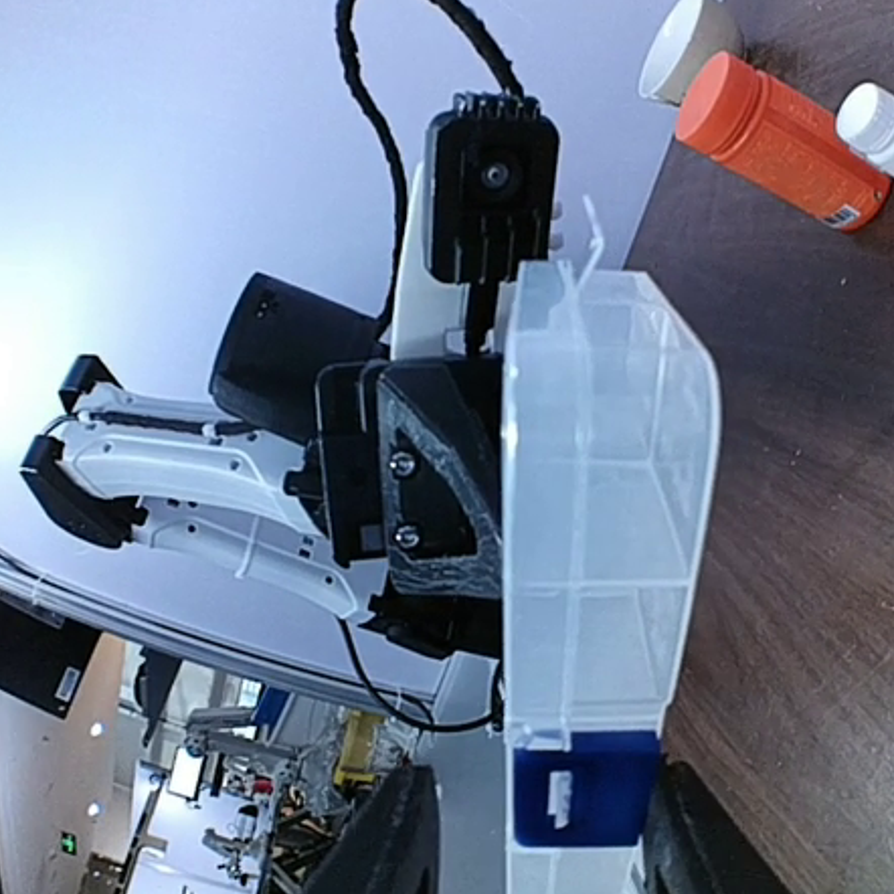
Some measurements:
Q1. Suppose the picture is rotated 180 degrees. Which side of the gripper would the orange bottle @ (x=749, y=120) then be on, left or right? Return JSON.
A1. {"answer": "left"}

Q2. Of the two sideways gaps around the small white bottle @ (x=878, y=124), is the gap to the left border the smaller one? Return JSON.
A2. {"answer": "no"}

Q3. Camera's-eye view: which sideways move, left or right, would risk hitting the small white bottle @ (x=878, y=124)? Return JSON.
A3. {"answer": "right"}

